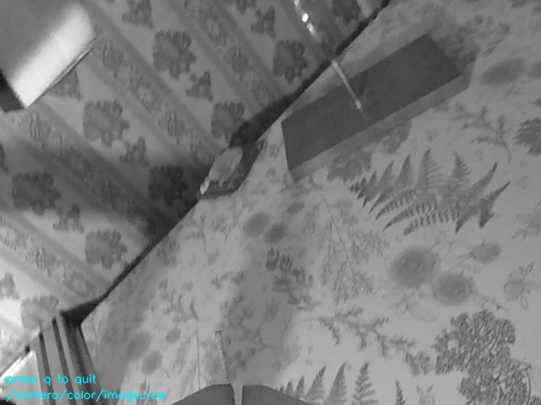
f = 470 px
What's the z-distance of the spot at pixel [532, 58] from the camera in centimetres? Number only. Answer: 49.4
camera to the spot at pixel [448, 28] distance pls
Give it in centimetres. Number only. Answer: 61.4
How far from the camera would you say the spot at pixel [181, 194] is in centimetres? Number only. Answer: 75.7
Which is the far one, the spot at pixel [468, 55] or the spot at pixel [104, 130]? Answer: spot at pixel [104, 130]
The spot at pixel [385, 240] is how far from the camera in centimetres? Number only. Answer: 44.3
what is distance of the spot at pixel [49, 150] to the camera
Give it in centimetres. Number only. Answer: 63.5
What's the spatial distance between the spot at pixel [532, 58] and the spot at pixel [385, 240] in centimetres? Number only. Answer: 24.0
